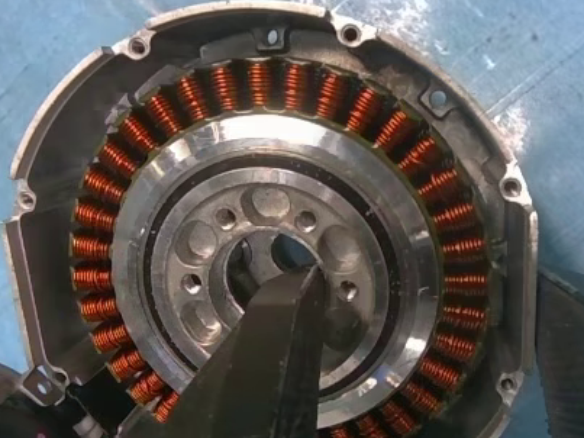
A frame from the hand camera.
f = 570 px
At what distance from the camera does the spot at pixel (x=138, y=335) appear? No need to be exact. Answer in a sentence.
I'd say 113 mm.
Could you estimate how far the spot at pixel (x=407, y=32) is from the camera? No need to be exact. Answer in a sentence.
Its depth is about 112 mm.
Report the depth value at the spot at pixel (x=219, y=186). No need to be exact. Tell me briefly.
Roughly 103 mm.
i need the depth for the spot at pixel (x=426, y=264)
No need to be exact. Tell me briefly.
99 mm or so.
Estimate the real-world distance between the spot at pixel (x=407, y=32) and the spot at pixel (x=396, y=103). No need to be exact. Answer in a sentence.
The distance is about 23 mm.
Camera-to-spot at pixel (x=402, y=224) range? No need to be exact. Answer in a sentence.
It's roughly 98 mm from the lens.
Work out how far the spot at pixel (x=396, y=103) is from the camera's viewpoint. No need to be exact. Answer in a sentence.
I'd estimate 98 mm.
